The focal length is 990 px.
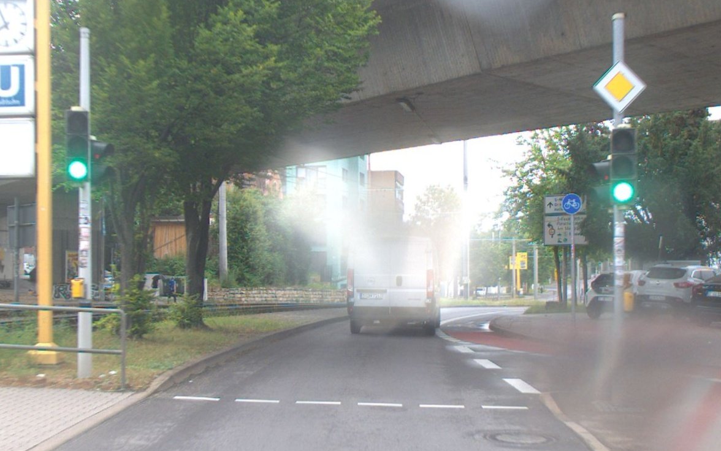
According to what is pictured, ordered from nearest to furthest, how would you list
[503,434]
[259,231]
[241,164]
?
[503,434] < [241,164] < [259,231]

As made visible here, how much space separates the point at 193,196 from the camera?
1820 cm

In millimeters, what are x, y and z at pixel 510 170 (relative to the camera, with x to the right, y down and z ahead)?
(7328, -2570, 48980)

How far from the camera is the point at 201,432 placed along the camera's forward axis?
355 inches

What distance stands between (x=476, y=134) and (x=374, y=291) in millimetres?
15026

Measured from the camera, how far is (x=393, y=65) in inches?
1139

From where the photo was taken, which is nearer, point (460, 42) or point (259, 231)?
point (460, 42)

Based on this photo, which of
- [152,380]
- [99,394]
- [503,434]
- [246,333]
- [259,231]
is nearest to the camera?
[503,434]

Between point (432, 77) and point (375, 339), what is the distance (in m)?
9.35

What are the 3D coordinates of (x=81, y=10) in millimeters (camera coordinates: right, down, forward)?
(-3723, -2732, 13132)

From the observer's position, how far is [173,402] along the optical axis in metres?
10.8

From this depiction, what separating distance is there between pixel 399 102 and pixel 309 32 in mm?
12262

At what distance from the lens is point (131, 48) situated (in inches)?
518

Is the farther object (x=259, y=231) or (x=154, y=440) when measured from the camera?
(x=259, y=231)

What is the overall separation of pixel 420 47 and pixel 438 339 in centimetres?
949

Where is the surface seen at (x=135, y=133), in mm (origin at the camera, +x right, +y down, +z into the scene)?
(-3386, -1326, 14836)

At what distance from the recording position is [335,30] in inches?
709

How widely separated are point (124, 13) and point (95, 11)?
1.26 ft

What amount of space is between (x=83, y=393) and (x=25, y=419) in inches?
72.0

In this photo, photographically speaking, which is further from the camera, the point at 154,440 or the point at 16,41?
the point at 16,41

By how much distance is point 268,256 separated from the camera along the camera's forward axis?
76.6 metres

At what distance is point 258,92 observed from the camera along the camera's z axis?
16605 millimetres

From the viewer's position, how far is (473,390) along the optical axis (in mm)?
12520
